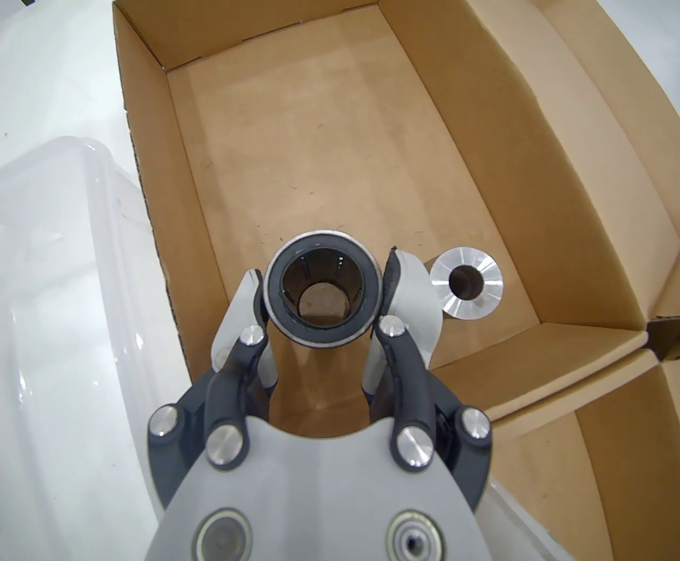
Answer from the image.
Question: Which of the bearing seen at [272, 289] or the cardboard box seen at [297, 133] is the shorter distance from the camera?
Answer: The bearing, I think.

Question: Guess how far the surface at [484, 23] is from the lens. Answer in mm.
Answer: Roughly 133 millimeters from the viewpoint.

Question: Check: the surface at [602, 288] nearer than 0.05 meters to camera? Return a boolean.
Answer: false

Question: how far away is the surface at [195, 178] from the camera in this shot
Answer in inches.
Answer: 7.7 inches from the camera.

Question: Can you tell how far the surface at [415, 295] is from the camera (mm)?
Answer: It's roughly 99 millimeters from the lens.

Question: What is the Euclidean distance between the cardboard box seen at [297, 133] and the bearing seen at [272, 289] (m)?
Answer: Around 0.146 meters.

